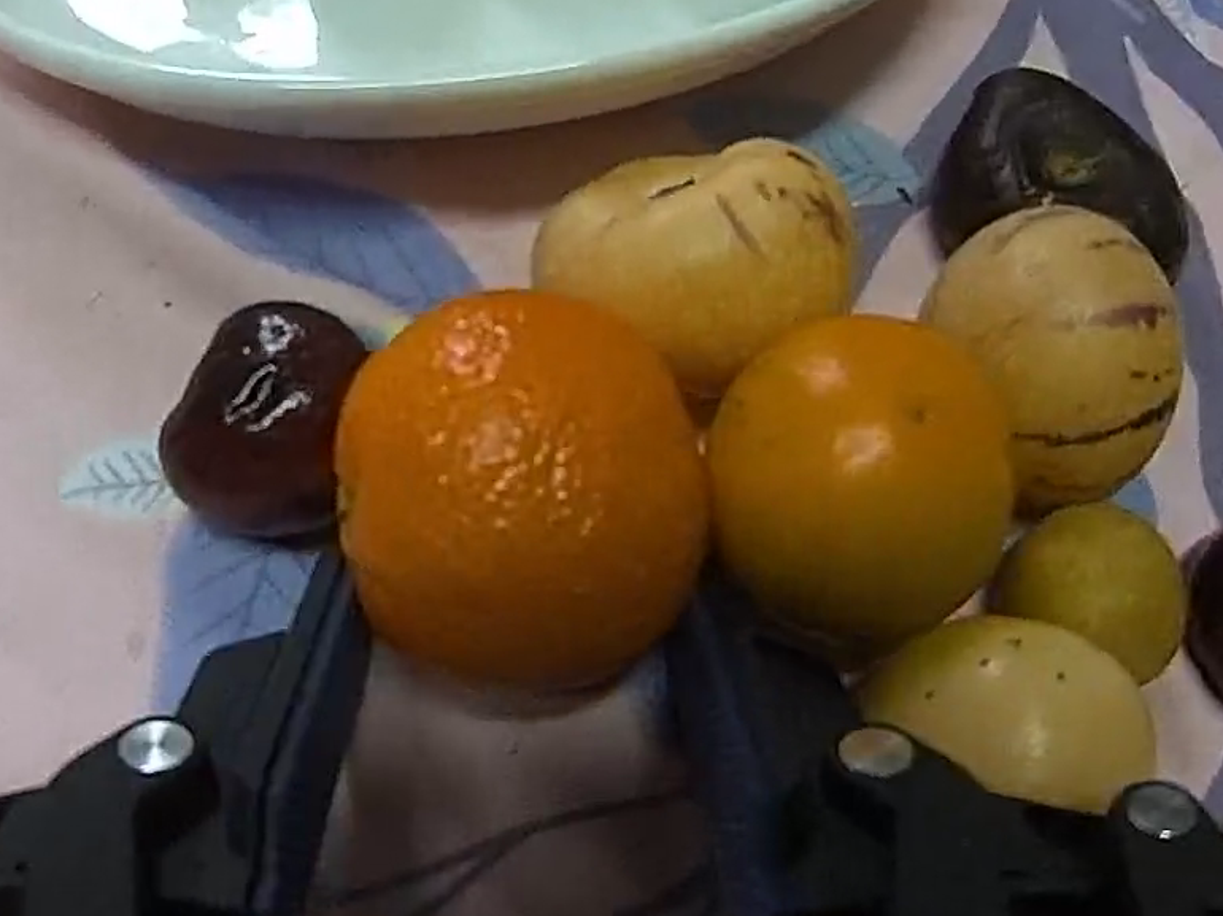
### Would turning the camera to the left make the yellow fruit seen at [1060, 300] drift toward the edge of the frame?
Yes

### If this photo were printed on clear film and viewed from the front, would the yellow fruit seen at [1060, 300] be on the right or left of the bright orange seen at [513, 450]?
Right

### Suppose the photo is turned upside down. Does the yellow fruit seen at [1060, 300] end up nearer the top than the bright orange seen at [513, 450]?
No

